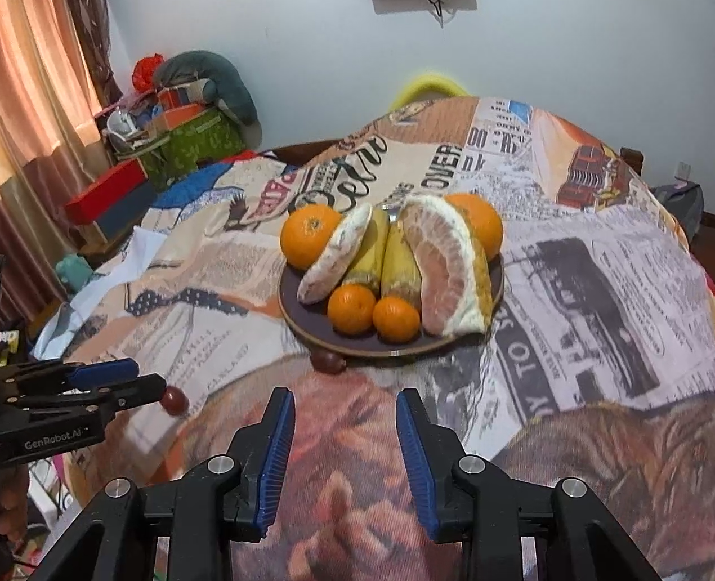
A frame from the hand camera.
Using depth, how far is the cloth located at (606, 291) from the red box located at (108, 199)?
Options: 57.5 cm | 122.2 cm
122.2 cm

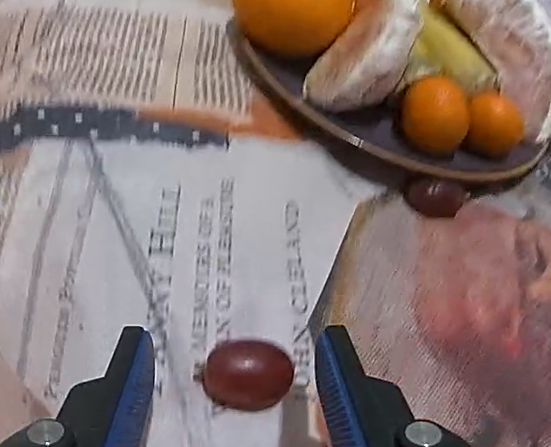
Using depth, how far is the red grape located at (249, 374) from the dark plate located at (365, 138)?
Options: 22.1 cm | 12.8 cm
12.8 cm

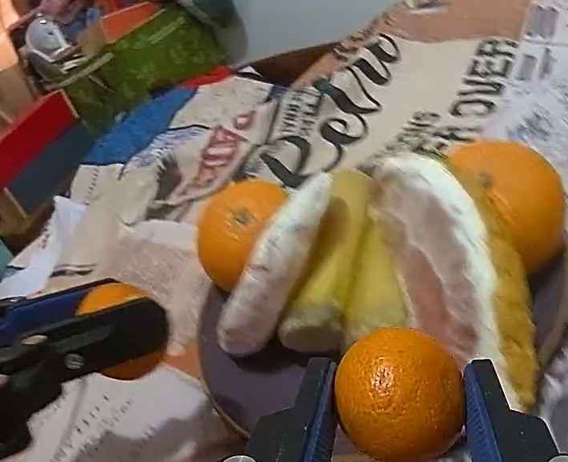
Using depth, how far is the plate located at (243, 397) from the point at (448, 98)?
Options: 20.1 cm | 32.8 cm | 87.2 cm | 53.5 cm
32.8 cm

